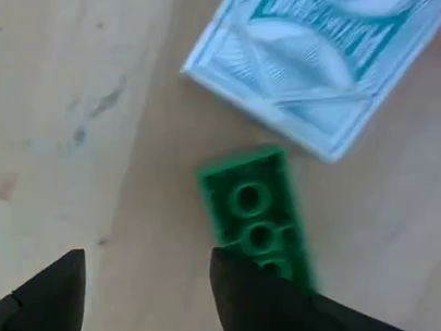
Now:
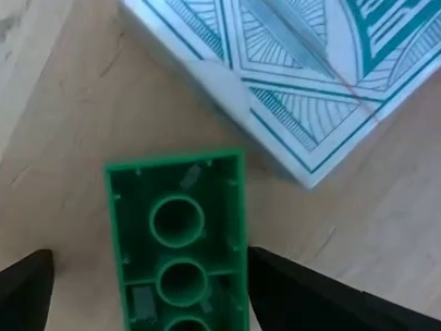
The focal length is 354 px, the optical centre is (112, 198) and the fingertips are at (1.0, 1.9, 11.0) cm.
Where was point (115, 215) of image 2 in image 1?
[212, 202]
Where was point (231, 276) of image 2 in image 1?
[291, 229]
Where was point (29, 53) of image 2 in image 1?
[131, 111]
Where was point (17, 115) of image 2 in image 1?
[130, 150]
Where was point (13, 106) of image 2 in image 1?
[126, 144]
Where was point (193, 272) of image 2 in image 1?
[265, 232]
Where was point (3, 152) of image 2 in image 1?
[124, 176]
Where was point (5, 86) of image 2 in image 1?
[118, 134]
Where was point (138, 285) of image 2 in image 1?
[232, 245]
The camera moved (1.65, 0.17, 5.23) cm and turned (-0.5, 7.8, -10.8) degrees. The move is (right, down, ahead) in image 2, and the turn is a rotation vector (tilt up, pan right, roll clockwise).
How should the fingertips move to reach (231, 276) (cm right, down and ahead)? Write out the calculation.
Match in image 1: (291, 229)
Lens distortion: small, but the shift is too small to rely on once the turn is undone
Estimated depth ≈ 9.0 cm
Right of the camera = (x - centre x) * depth / focal length = (231 - 112) * 9.0 / 354 = 3.0 cm
Down from the camera = (y - centre y) * depth / focal length = (276 - 198) * 9.0 / 354 = 2.0 cm
From the fingertips = (right, down, depth) - fingertips = (3.0, 2.0, 9.0) - (1.0, 1.9, 11.0) = (2.0, 0.1, -2.0) cm
If I closed now, would that point be between the fingertips? maybe
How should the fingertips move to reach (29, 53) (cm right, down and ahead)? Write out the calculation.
Match in image 1: (131, 111)
Lens distortion: small
Corrected for the turn = (131, 111) rotated by (0.5, -7.8, 10.8) degrees = (99, 108)
Parallax in x = 99 - 29 = 70 px
Pixels from centre = 99 - 112 = -13 px
Depth = (focal length * move right - pixels from centre * move ahead) / parallax = (354 * 1.65 - (-13) * 5.23) / 70 = (584.1 - (-67.99)) / 70 = 652.09 / 70 = 9.3 cm
Right of the camera = (x - centre x) * depth / focal length = (29 - 112) * 9.3 / 354 = -2.2 cm
Down from the camera = (y - centre y) * depth / focal length = (53 - 198) * 9.3 / 354 = -3.8 cm
From the fingertips = (right, down, depth) - fingertips = (-2.2, -3.8, 9.3) - (1.0, 1.9, 11.0) = (-3.2, -5.7, -1.7) cm
If I closed now, would that point be between the fingertips? no
